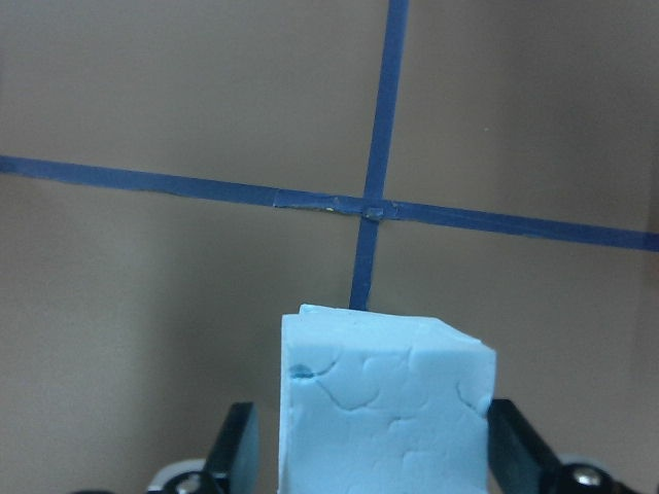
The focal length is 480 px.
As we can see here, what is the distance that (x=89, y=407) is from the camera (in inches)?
9.49

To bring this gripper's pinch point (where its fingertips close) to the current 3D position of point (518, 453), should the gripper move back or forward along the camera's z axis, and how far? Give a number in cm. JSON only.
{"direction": "back", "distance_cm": 2.4}

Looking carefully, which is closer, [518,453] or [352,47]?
[518,453]

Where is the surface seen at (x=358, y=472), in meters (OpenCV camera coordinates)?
(0.008, 0.066, 0.141)

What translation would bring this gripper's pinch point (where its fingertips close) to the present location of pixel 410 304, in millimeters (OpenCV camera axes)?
(28, -29, 90)

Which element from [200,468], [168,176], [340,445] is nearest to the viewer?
[200,468]

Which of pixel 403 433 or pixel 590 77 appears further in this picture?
pixel 590 77

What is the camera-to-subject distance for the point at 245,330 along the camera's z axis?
245 millimetres

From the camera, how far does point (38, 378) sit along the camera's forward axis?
0.239m

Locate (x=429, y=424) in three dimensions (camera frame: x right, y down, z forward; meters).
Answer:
(0.029, 0.053, 0.143)

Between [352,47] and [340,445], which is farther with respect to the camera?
[352,47]

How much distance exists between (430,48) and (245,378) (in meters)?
0.196

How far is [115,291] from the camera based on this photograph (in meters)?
0.241

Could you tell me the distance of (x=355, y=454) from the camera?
0.462ft

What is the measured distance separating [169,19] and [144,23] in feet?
0.041

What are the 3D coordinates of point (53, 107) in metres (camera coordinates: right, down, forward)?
(-0.139, -0.071, 0.238)

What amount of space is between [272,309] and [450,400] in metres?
0.122

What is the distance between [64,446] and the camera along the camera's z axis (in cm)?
24.0

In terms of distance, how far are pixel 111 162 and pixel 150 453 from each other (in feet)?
0.490

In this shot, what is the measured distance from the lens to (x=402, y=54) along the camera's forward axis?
0.248 metres

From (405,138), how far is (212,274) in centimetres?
12.2

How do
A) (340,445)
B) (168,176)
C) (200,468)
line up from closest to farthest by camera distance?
(200,468), (340,445), (168,176)

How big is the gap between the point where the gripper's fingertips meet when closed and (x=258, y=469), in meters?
0.115

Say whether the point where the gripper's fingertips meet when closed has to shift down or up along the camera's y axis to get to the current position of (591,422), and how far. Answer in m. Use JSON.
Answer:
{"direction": "down", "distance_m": 0.036}

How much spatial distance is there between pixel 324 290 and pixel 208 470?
5.19 inches

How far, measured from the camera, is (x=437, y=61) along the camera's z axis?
249 mm

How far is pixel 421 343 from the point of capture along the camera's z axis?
5.71 inches
